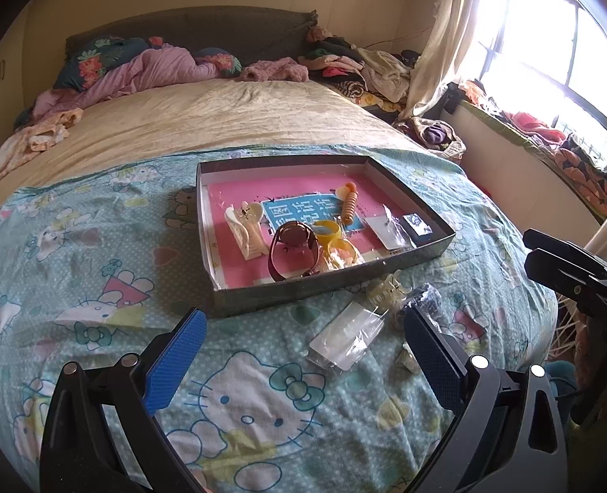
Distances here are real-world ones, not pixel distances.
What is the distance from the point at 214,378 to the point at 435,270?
28.1 centimetres

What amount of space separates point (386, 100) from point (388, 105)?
3.6 cm

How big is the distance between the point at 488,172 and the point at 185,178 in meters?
1.864

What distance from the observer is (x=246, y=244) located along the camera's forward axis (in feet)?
0.761

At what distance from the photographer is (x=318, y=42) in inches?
52.38

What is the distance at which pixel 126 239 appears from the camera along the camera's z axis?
229 mm

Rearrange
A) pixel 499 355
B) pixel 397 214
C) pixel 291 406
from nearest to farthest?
pixel 291 406, pixel 499 355, pixel 397 214

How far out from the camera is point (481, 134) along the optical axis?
129.6cm

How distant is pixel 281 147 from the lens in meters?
0.456

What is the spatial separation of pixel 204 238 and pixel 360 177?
302 millimetres

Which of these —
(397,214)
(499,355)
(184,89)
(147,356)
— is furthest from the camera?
(184,89)

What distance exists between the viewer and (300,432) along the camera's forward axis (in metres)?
0.142

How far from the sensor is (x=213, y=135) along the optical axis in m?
0.478

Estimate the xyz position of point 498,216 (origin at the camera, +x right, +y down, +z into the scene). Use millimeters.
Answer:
(434, -66, 411)

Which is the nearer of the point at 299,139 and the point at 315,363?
the point at 315,363

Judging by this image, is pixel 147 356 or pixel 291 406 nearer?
pixel 147 356

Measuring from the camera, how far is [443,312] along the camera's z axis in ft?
0.798

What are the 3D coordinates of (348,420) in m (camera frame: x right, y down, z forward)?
(0.035, 0.136, 0.152)

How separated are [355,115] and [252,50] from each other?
4.245 feet

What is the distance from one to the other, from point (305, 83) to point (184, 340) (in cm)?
151.9

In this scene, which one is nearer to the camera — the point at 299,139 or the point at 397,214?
the point at 397,214

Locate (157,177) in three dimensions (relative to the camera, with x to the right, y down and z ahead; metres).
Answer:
(-0.235, -0.111, 0.330)

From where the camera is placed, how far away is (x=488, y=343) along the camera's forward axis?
0.206 metres
